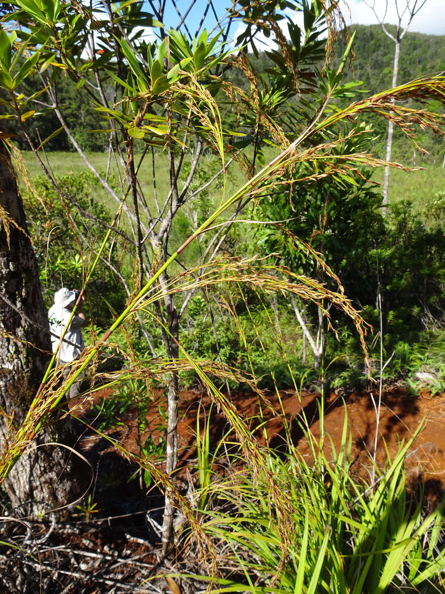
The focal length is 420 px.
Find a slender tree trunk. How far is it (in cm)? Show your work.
Position in the image: (171, 427)
Opposite edges: (167, 280), (169, 553)
Span in pixels = √((169 - 167)² + (553 - 280)²) = 273 px
Actual span ≈ 169.6 cm
Depth = focal length · actual span / span in pixels = 420 · 169.6 / 273 = 260.9 cm
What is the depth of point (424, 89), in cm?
146.6
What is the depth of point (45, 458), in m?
2.842
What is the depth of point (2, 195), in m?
2.577
